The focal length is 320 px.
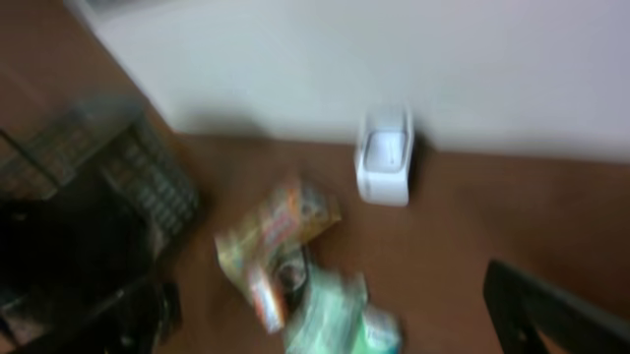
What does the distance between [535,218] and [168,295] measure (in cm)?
49.3

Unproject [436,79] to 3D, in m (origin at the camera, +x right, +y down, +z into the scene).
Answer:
(0.206, -0.160, 0.527)

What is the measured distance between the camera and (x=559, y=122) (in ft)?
1.622

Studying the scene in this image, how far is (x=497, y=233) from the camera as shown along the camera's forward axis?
45.1cm

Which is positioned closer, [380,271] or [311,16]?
[380,271]

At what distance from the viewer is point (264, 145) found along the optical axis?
0.784 m

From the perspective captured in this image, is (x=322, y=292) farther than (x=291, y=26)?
No

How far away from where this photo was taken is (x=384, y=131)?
572 mm

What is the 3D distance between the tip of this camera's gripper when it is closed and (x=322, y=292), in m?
0.370

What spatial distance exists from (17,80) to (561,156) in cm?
122.3

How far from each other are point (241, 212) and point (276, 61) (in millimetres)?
314

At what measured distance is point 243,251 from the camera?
0.539m

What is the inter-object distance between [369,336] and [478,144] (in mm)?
380

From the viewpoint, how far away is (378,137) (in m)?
0.571

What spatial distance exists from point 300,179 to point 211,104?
0.357m

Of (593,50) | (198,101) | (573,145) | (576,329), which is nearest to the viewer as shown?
(576,329)

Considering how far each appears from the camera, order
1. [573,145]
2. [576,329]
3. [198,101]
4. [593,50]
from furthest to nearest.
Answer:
[198,101] > [573,145] > [593,50] > [576,329]

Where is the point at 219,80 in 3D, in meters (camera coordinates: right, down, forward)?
(-0.219, -0.225, 0.751)

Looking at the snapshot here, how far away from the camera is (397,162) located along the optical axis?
519 millimetres

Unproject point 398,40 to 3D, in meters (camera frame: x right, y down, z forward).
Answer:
(0.135, -0.213, 0.501)

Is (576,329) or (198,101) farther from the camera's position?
(198,101)

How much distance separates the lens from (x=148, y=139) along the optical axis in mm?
564

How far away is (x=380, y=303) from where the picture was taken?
1.459 feet

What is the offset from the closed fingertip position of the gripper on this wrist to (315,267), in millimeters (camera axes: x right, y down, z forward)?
(5, 112, 412)

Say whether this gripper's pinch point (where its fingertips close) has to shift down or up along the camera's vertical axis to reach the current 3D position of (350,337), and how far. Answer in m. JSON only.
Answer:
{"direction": "down", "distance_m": 0.172}

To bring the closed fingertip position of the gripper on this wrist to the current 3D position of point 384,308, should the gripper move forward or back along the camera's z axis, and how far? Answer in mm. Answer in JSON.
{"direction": "forward", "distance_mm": 344}

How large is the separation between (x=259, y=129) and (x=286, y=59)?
0.840 ft
